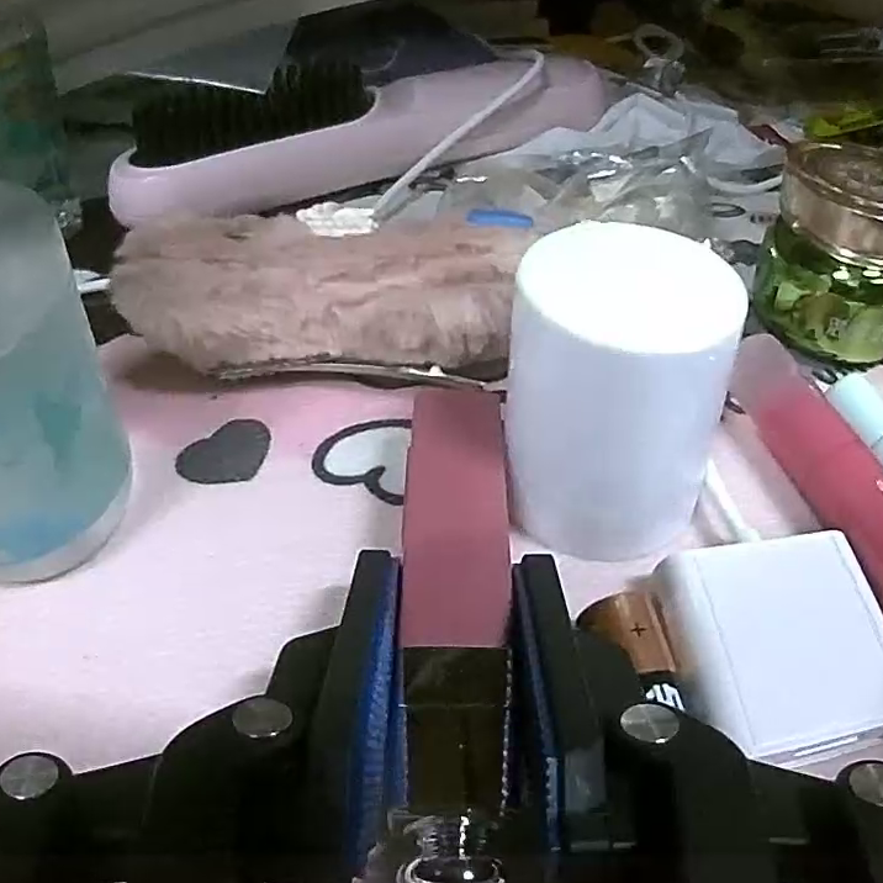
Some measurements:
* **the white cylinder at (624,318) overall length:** 6.1 cm
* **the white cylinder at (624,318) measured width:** 3.7 cm
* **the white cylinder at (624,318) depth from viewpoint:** 11.4 cm
